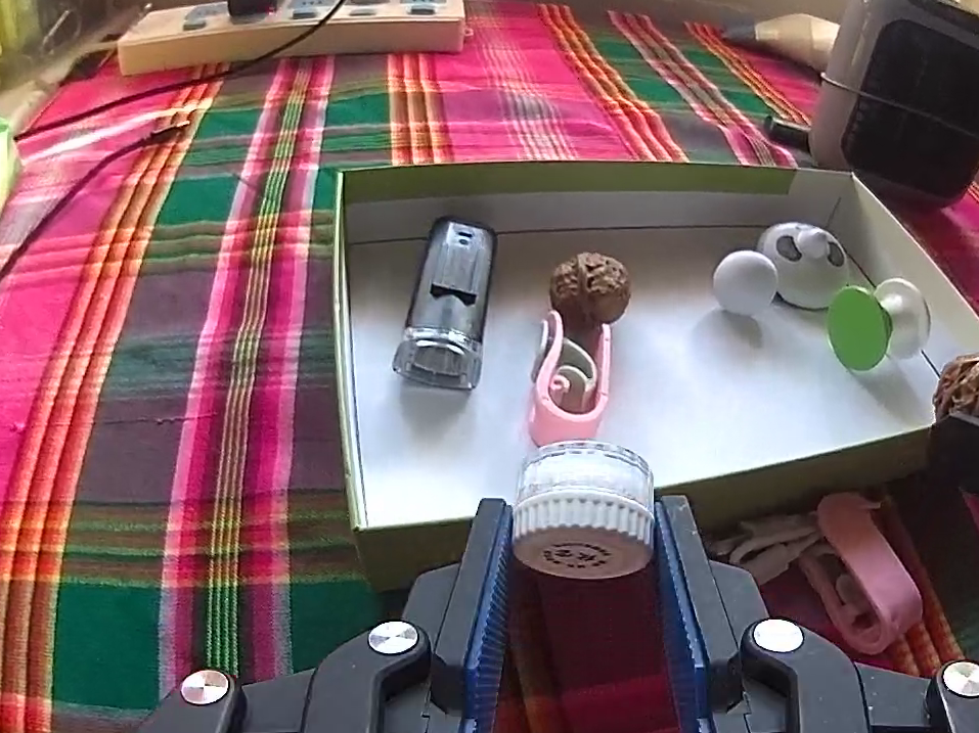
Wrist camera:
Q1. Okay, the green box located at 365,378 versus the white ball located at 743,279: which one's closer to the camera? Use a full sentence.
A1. Looking at the green box located at 365,378 and the white ball located at 743,279, what sits nearer the lens is the green box.

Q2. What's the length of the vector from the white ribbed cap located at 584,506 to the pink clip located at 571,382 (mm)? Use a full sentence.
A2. The distance of the white ribbed cap located at 584,506 from the pink clip located at 571,382 is about 86 mm.

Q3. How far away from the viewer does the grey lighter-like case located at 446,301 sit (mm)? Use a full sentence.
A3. The depth of the grey lighter-like case located at 446,301 is 193 mm.

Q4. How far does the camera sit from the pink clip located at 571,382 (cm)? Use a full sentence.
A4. The pink clip located at 571,382 sits 19.4 cm from the camera.

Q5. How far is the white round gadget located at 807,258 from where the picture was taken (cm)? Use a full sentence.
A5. Looking through the camera, the white round gadget located at 807,258 is about 25.3 cm away.

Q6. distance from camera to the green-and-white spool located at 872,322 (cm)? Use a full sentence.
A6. The green-and-white spool located at 872,322 is at a depth of 22.1 cm.

